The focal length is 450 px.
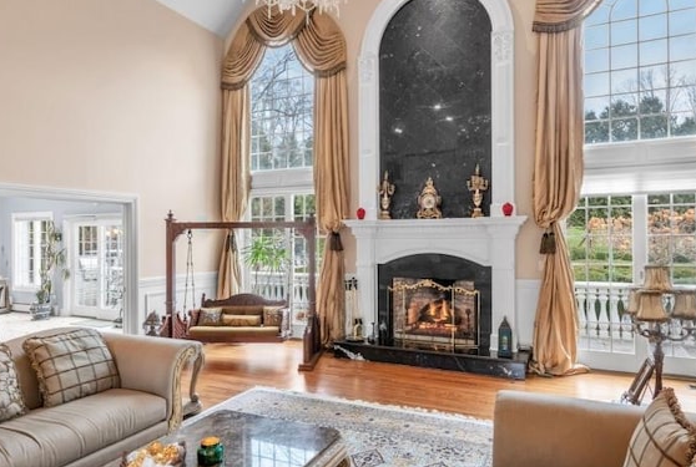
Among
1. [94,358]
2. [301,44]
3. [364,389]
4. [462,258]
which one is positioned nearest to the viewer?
[94,358]

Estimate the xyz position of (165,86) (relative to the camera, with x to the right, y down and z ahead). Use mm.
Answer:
(-2438, -1964, 6012)

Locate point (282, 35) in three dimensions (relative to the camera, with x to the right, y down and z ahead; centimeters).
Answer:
(-94, -285, 644)

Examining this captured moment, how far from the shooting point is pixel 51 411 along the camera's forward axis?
2.68 m

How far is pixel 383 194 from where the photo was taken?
5721mm

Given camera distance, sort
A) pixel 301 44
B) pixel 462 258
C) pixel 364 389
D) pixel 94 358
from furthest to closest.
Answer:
pixel 301 44, pixel 462 258, pixel 364 389, pixel 94 358

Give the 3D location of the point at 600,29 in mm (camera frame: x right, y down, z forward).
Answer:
(2809, -2272, 4925)

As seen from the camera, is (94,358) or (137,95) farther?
(137,95)

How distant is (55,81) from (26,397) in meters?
3.43

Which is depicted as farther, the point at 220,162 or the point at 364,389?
the point at 220,162

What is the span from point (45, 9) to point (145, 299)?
11.1 ft

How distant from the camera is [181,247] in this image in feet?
20.7

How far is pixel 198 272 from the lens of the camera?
259 inches

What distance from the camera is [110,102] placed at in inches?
209

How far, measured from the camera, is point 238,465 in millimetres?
2030

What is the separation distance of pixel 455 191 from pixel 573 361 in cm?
229

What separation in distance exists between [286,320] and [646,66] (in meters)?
4.90

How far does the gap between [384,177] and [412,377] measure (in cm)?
250

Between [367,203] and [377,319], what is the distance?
1497mm

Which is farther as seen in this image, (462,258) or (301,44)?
(301,44)

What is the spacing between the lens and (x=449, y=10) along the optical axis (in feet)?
17.8

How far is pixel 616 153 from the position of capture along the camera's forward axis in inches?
189

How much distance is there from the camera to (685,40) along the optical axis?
4.55 meters
